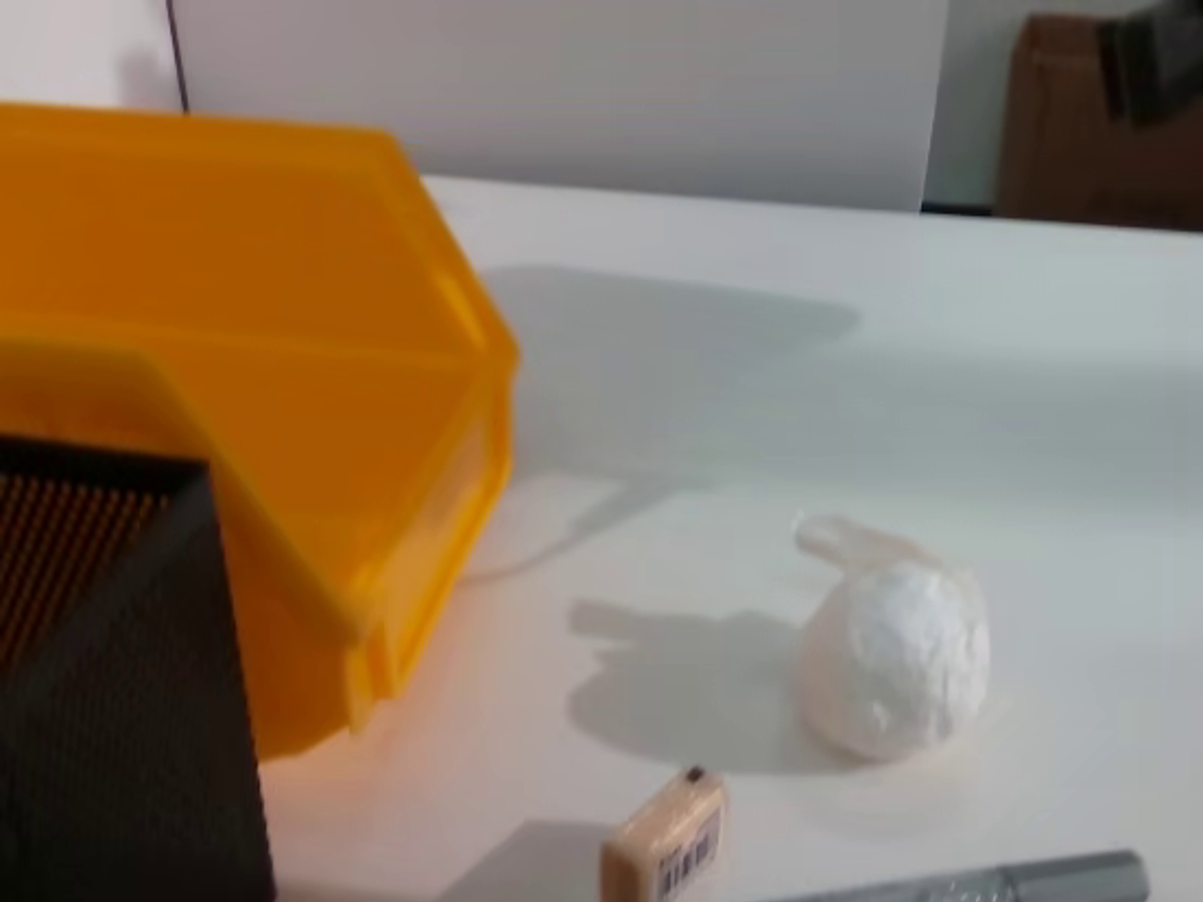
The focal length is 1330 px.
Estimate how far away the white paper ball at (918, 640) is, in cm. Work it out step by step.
Actual size ≈ 4.9 cm
Opposite edges: (798, 638), (990, 642)
Apparent size = √((990 - 798)² + (642 - 638)²) = 192 px
Distance from the camera = focal length · actual size / apparent size = 1330 · 4.9 / 192 = 33.9 cm
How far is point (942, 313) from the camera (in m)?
0.574
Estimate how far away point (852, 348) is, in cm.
54.2
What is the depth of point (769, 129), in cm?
70.5
